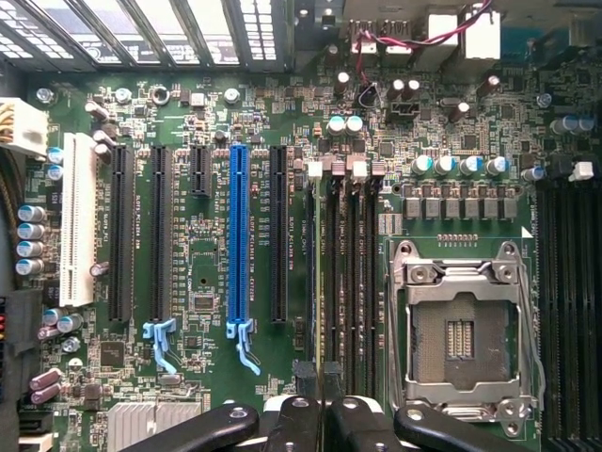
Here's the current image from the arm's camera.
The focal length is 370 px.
**Question:** How far is the point at [87, 408] from where the picture was taken in centimeters?
**Answer:** 19.2

**Question:** The point at [383, 125] — depth in centimeters?
**Answer:** 20.2

**Question:** How far is the point at [163, 97] from where the picture was taken in centimeters?
**Answer:** 20.1

**Question:** How far is the point at [342, 190] from where the picture was taken in centimeters?
**Answer:** 19.4

**Question:** At what distance from the camera does the point at [214, 305] appear in centimeters?
**Answer:** 19.6

**Question:** How far back from the lens is the point at [448, 228] in centimeters?
**Answer:** 20.0

